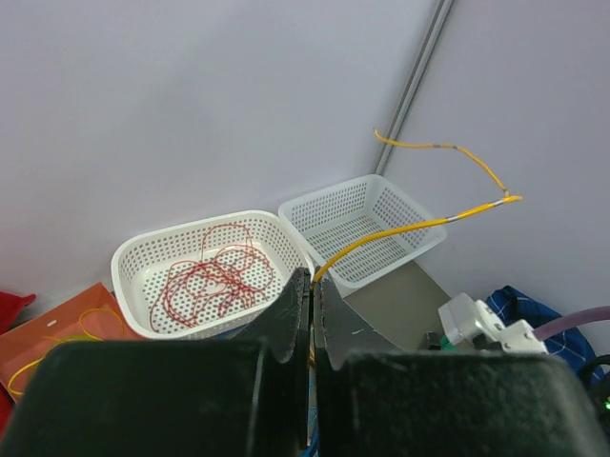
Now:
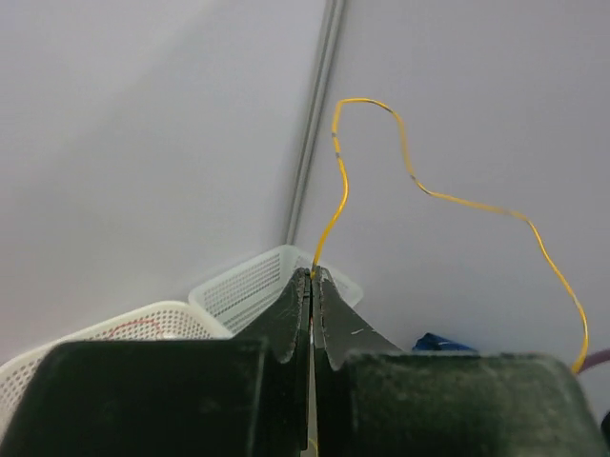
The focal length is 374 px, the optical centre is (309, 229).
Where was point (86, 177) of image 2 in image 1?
[203, 82]
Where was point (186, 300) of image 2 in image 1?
[276, 212]
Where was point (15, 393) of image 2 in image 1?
[135, 265]
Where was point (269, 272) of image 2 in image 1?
[354, 199]
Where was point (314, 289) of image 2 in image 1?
on the gripper
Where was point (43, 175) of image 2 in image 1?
[169, 77]
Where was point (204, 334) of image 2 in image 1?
[288, 246]
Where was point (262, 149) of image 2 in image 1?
[369, 70]
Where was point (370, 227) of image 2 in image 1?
[469, 168]
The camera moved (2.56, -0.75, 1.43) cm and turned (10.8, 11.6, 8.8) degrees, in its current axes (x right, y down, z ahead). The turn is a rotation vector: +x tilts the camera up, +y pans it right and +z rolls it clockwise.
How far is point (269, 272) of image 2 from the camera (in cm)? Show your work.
Match in image 1: (354, 199)
Lens distortion: small
Corrected for the turn = (354, 199) rotated by (-10.8, -11.6, -8.8) degrees = (278, 269)
Disparity in x = 278 - 269 = 9 px, too small to triangulate
Depth by eye ≈ 98.1 cm
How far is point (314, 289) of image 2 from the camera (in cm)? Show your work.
Match in image 1: it moves with the camera, so can't triangulate
Depth by eye ≈ 11.6 cm
